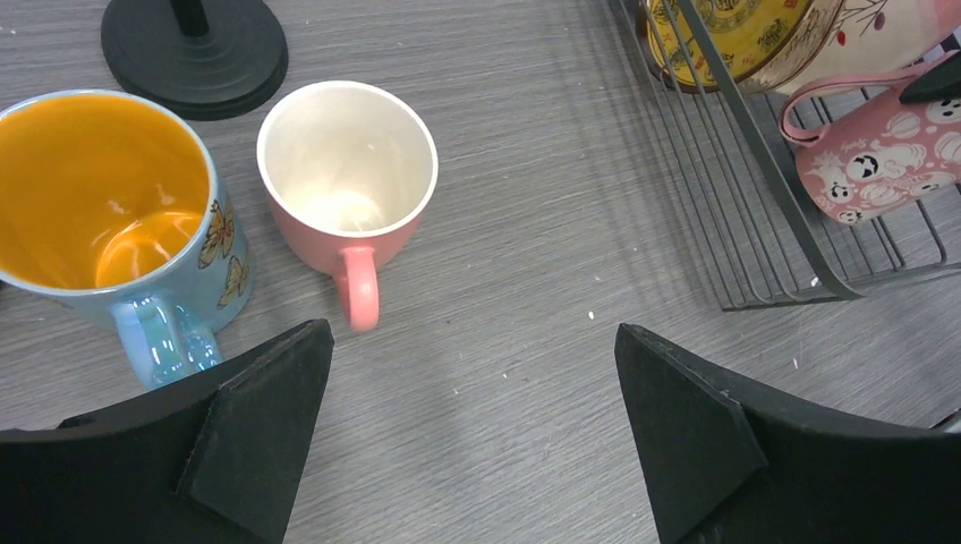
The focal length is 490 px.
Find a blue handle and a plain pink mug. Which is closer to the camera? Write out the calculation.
Blue handle: at (155, 339), depth ≈ 18.4 cm
Plain pink mug: at (346, 170), depth ≈ 29.9 cm
Compare the depths: 18.4 < 29.9
Closer to the camera: blue handle
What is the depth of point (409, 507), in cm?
28.3
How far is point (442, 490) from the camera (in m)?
0.29
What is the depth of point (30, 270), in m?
0.19
